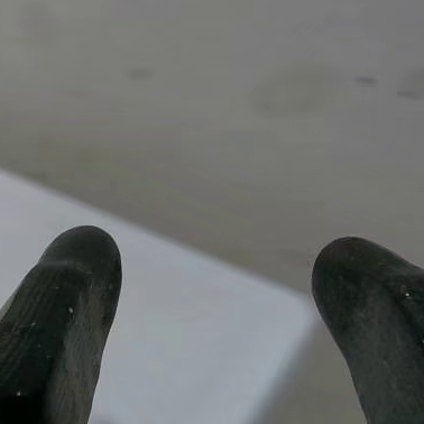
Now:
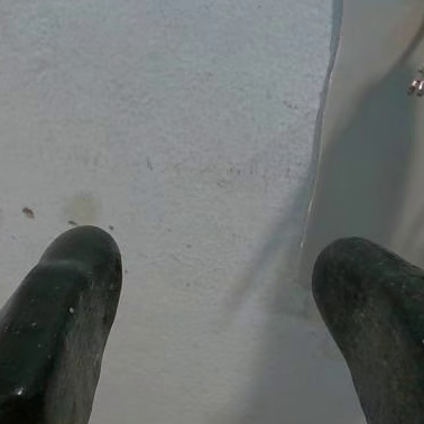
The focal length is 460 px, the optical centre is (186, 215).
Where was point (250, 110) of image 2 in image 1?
out of view
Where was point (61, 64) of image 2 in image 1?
out of view
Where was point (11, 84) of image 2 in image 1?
out of view
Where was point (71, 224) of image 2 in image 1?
[403, 94]
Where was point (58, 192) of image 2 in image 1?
[402, 63]
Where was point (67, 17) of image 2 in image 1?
out of view
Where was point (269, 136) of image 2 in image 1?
out of view
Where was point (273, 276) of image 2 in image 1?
out of view
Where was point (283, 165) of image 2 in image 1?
out of view
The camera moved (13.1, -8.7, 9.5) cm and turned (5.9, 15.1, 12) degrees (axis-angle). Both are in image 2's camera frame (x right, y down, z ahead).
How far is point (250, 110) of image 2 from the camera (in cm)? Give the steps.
Same point in image 1: out of view, so can't triangulate
Depth: about 26.1 cm
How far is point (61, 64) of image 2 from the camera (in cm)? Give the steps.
Same point in image 1: out of view, so can't triangulate
Depth: about 27.5 cm
